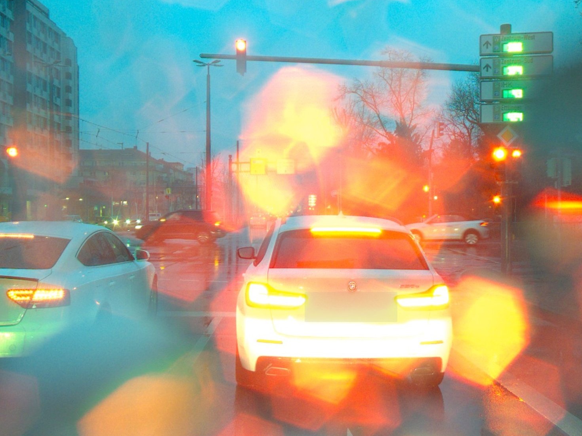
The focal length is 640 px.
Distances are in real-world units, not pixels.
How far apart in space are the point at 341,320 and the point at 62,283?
2.29 metres

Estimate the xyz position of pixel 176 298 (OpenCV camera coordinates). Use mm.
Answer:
(-2122, 1428, 11880)

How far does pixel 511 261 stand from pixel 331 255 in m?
1.33

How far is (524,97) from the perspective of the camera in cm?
1609

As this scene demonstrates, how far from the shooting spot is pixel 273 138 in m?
69.1

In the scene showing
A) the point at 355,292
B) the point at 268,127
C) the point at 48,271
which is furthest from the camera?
the point at 268,127

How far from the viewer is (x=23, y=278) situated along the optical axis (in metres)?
5.13

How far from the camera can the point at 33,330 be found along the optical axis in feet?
16.6

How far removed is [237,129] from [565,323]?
61.4 m

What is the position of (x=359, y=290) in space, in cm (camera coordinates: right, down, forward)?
(53, 53, 486)

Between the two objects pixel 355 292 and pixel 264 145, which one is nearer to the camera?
pixel 355 292

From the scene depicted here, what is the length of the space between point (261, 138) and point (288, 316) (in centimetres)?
6501

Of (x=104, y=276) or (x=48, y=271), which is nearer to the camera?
(x=48, y=271)

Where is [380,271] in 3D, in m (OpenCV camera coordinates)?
(0.69, 0.39, 4.90)

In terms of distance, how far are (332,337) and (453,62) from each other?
1296 centimetres

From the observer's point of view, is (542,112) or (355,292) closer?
(355,292)

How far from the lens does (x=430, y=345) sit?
188 inches

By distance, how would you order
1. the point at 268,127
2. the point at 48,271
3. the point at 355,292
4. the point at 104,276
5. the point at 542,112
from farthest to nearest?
the point at 268,127
the point at 542,112
the point at 104,276
the point at 48,271
the point at 355,292

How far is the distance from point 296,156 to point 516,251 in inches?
2549

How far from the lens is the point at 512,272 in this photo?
4.90 meters

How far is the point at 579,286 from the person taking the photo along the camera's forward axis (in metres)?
13.0

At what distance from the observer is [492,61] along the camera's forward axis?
53.1 feet

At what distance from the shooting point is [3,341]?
199 inches
